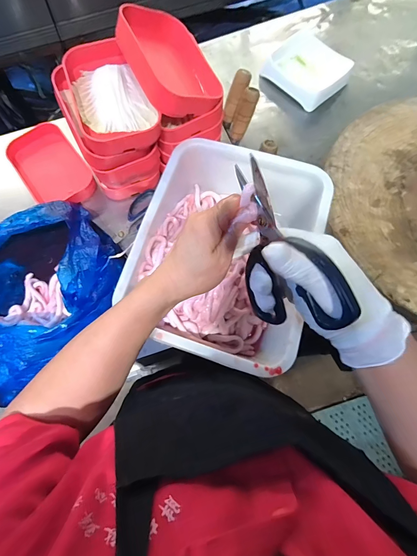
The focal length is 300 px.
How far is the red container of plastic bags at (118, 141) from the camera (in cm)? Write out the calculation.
Endpoints: (96, 41), (128, 151)
Actual size ≈ 18.0 cm
Size in pixels = √((128 - 96)² + (151 - 41)²) = 115 px
Depth = focal length × actual size / size in pixels = 300 × 18.0 / 115 = 47.0 cm
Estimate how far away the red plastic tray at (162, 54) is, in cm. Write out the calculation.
Endpoints: (132, 4), (198, 116)
Actual size ≈ 20.3 cm
Size in pixels = √((198 - 132)² + (116 - 4)²) = 130 px
Depth = focal length × actual size / size in pixels = 300 × 20.3 / 130 = 46.8 cm
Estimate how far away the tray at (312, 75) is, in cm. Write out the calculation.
Endpoints: (279, 47), (338, 92)
Actual size ≈ 16.1 cm
Size in pixels = √((338 - 279)² + (92 - 47)²) = 74 px
Depth = focal length × actual size / size in pixels = 300 × 16.1 / 74 = 65.3 cm
